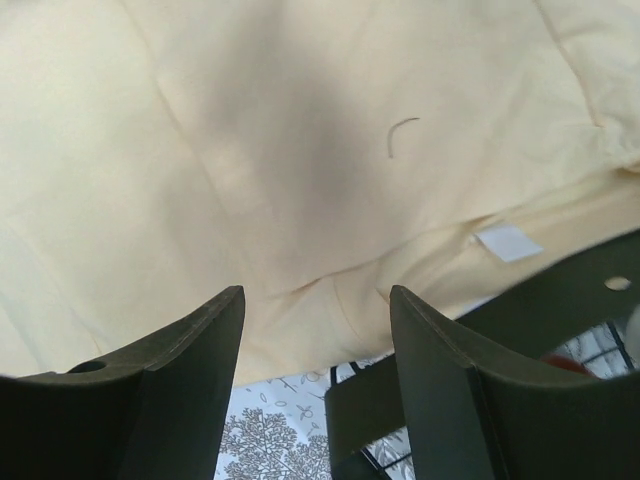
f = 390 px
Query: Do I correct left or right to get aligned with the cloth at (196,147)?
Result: Left.
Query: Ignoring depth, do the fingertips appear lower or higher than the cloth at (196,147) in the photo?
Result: Lower.
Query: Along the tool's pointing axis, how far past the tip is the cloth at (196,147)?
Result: 8.6 centimetres.
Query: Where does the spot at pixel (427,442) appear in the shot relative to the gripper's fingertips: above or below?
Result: Below.
